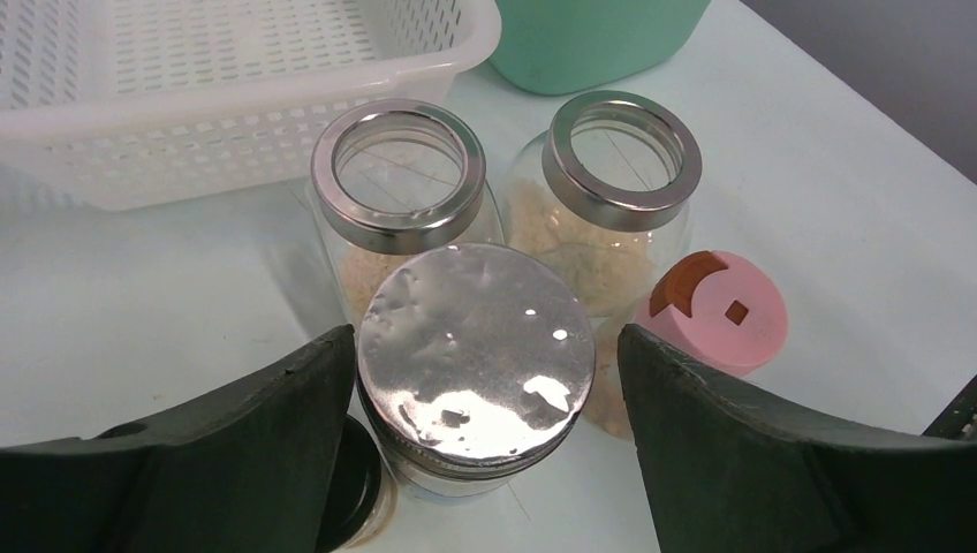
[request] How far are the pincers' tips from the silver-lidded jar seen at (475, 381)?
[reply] Roughly 38 mm.
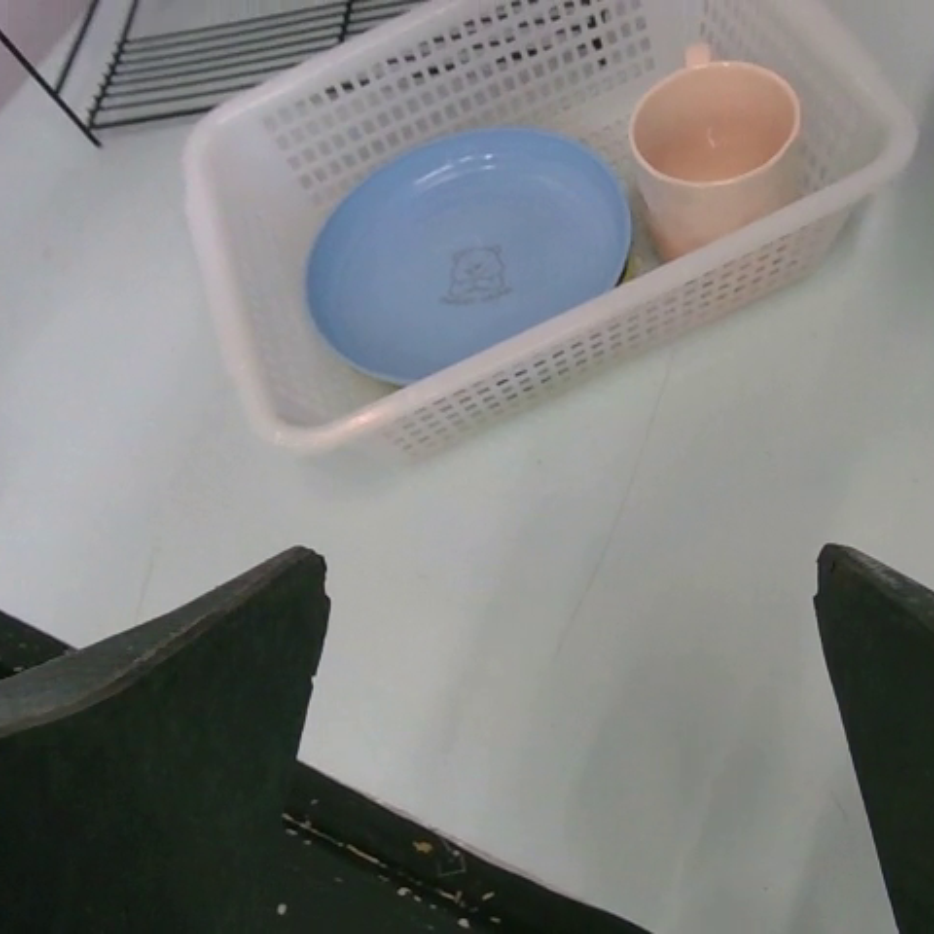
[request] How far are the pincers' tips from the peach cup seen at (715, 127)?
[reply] Roughly 391 mm.
